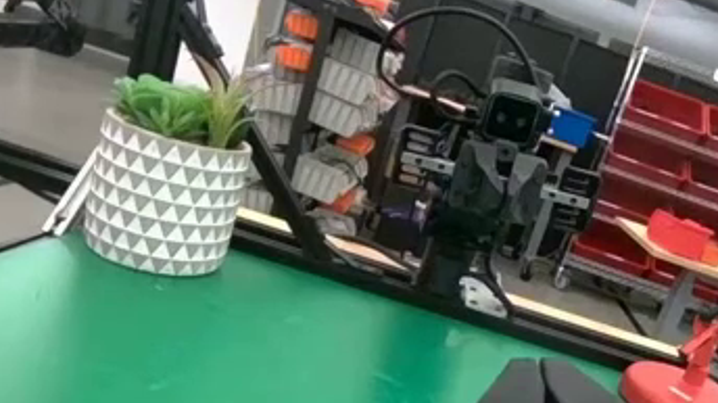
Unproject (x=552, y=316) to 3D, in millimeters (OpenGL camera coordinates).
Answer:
(231, -137, -780)

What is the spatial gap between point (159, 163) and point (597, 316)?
3.250m

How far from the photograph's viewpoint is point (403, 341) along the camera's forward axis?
0.633m

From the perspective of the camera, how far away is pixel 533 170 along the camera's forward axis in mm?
566

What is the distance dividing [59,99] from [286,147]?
2.217 m

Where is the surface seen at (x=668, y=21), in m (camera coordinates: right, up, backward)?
(2.107, 1.231, -4.465)

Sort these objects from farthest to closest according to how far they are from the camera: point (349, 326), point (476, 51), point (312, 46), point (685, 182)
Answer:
1. point (476, 51)
2. point (685, 182)
3. point (312, 46)
4. point (349, 326)

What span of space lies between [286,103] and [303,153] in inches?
8.17

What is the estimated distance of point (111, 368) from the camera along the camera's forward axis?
18.08 inches

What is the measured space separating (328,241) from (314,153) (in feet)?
6.537

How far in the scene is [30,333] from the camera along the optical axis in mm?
478

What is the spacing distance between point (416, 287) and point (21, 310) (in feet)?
1.247

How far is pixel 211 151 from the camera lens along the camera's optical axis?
0.620 m

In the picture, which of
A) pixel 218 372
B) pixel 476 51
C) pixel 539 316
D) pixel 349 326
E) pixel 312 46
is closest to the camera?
pixel 218 372

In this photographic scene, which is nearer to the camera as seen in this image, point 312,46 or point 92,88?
point 312,46

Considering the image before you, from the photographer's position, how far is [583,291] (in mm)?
3962

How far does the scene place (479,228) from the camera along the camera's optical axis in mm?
739

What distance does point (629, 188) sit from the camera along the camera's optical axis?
3.571 m

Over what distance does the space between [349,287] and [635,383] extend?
0.314 metres

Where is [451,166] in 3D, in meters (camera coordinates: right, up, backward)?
(0.085, 0.031, -0.609)

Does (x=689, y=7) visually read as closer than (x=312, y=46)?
No

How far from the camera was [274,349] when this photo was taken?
545 millimetres

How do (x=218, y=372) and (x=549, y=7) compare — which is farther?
(x=549, y=7)
